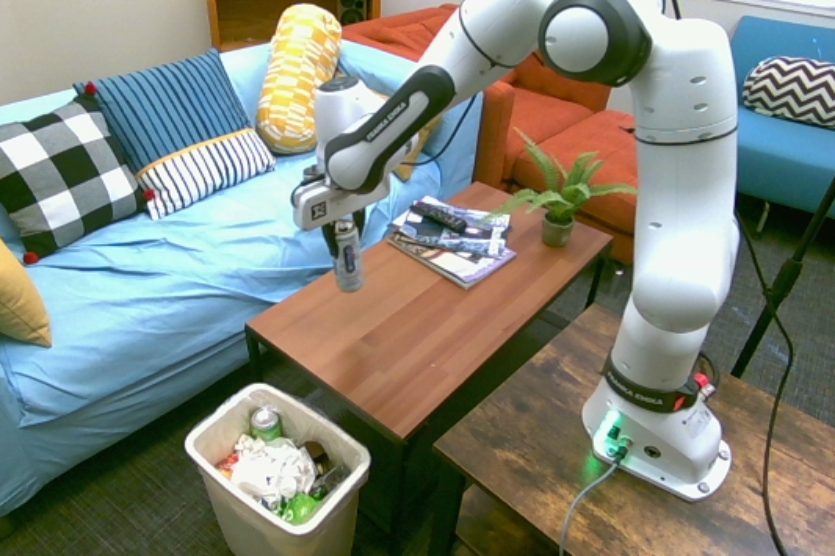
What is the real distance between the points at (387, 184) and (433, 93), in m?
0.364
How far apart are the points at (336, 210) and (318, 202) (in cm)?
4.7
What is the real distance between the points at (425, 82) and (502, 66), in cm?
10.5
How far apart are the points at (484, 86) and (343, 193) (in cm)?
37.1
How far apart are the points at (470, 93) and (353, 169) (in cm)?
21.1
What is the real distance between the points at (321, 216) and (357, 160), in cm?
22.1
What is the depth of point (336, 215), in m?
1.165
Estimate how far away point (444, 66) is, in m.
0.846
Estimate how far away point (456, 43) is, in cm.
83.3
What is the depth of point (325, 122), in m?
1.059
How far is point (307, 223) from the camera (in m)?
1.137
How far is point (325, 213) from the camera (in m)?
1.147
